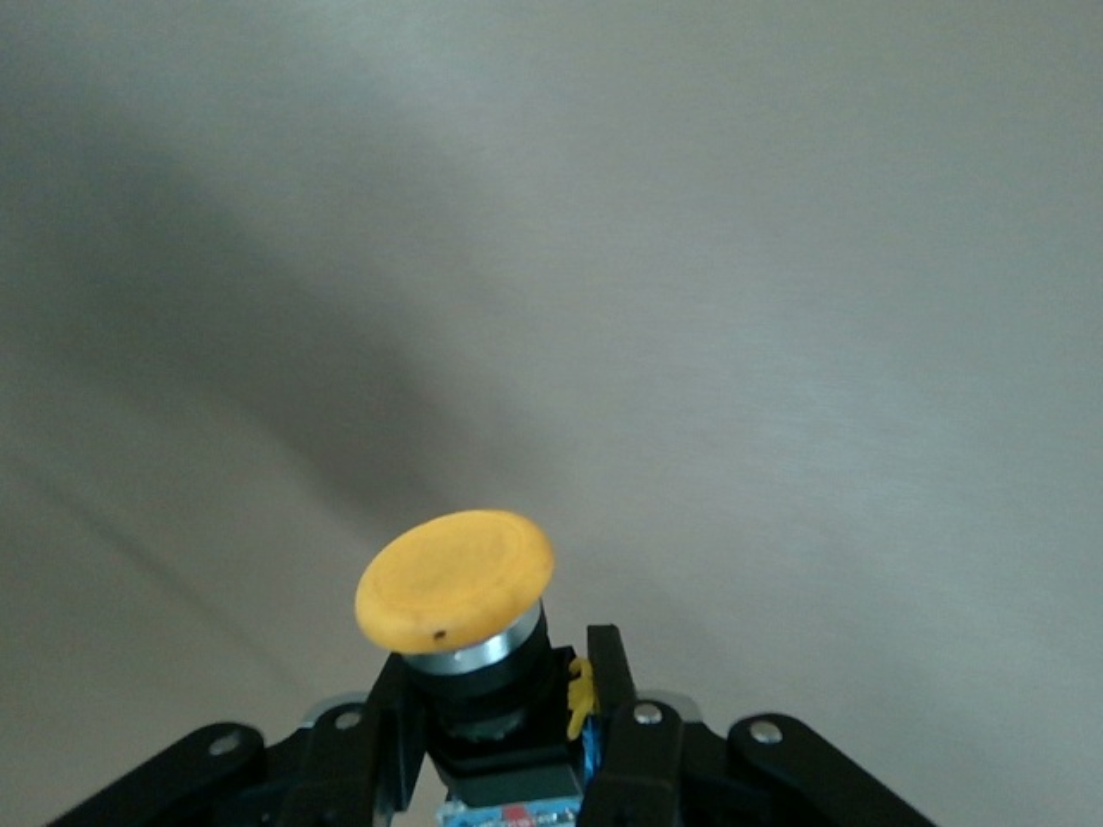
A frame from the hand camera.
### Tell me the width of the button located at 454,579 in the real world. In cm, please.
3.9 cm

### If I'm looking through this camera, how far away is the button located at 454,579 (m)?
0.128 m

